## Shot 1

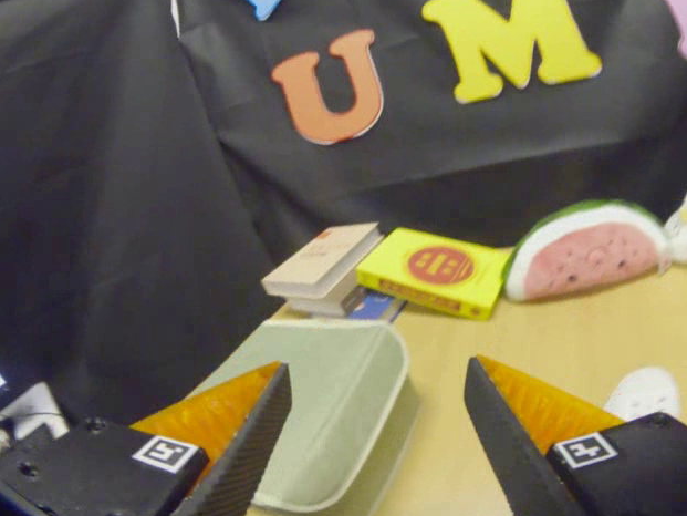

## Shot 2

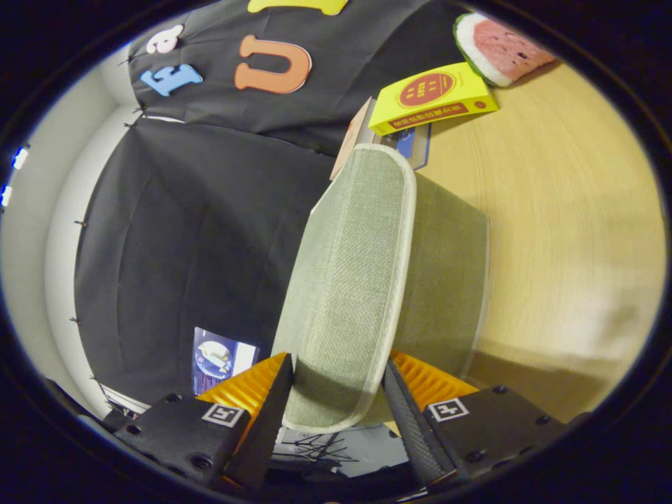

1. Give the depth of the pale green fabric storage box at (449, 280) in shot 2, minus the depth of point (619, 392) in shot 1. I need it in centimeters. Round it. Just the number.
-10
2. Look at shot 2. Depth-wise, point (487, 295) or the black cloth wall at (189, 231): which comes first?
point (487, 295)
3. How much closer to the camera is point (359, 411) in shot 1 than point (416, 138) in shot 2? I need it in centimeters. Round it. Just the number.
8
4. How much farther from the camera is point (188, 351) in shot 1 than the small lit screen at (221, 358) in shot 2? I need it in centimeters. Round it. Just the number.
20
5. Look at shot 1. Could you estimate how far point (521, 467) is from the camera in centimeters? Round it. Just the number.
8
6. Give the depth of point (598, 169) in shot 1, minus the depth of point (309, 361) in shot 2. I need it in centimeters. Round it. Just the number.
51
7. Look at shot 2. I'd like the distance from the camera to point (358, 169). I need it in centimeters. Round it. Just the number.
14
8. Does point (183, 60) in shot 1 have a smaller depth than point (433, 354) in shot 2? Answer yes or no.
no
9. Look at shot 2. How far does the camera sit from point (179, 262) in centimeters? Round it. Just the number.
84
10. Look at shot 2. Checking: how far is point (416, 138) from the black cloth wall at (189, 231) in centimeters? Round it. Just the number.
94
